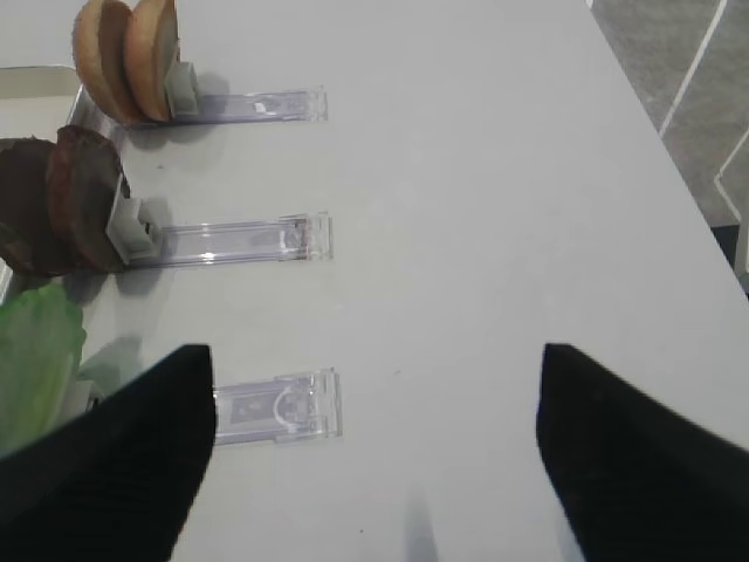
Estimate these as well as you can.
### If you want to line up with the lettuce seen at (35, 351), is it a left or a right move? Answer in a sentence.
For alignment with the lettuce seen at (35, 351), the direction of travel is left.

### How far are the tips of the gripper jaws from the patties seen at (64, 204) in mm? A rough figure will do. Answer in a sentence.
Measured at the fingertips, my distance to the patties seen at (64, 204) is 268 millimetres.

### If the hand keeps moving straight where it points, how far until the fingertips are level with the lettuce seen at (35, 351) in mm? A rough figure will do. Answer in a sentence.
Ignoring sideways offset, the lettuce seen at (35, 351) is ahead of the fingertips along the gripper's pointing direction by 136 millimetres.

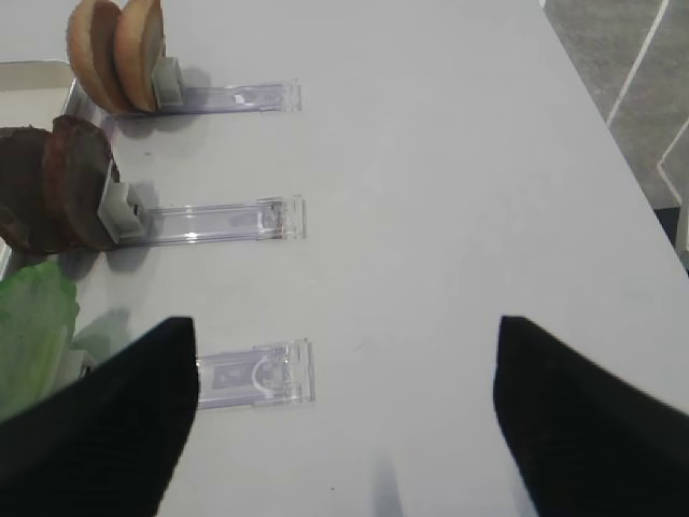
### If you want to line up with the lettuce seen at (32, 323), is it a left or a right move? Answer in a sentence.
For alignment with the lettuce seen at (32, 323), the direction of travel is left.

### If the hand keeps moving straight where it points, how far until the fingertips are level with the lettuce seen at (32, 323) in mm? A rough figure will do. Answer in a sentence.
Ignoring sideways offset, the lettuce seen at (32, 323) is ahead of the fingertips along the gripper's pointing direction by 136 millimetres.

